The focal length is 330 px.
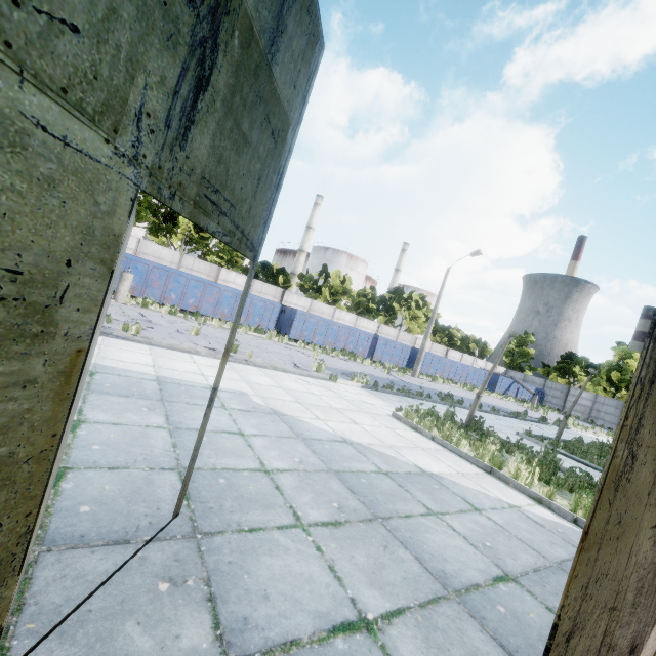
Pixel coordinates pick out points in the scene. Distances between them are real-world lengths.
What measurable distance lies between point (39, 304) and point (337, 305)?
113 feet

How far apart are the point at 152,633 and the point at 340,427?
16.4 feet

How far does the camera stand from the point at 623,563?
168cm

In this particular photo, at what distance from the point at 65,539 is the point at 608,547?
124 inches

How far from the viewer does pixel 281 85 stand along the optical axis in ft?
6.82

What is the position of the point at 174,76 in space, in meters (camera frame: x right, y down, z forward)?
(-0.59, -0.97, 1.26)

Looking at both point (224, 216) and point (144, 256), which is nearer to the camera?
point (224, 216)

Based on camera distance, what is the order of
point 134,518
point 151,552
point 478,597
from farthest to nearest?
point 478,597
point 134,518
point 151,552

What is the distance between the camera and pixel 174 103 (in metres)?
1.30

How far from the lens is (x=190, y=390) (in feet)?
19.8

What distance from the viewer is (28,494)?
3.93ft

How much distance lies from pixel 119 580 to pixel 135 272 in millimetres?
18233

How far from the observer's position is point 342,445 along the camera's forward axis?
18.6 feet

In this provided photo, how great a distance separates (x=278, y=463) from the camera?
167 inches

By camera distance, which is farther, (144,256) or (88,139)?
(144,256)

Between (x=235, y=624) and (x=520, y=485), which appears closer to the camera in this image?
(x=235, y=624)

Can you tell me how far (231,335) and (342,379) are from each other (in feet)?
35.5

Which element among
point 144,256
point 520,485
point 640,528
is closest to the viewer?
point 640,528

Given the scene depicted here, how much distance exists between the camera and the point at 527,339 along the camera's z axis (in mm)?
50625

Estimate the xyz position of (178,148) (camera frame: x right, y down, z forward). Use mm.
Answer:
(-634, -764, 1394)

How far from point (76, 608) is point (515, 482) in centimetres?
686

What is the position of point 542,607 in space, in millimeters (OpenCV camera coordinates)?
(2005, 2608, 3062)

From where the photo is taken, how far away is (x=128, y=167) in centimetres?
119
